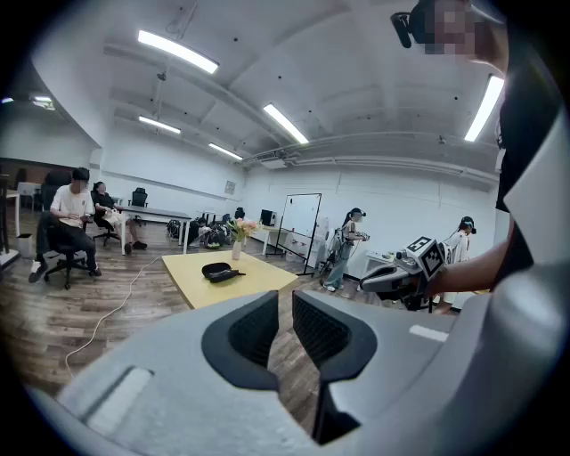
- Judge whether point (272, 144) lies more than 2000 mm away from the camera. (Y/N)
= Y
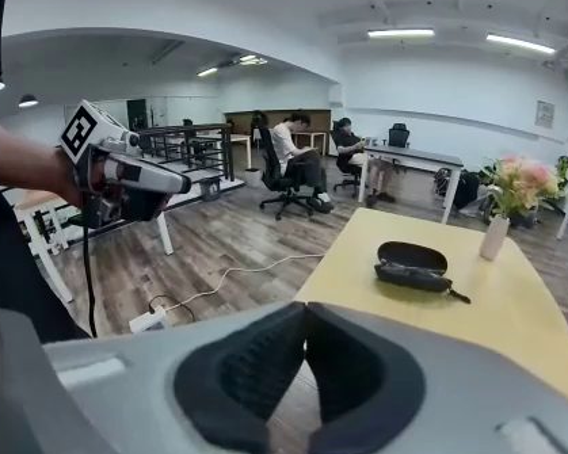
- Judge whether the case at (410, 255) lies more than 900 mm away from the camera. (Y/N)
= N
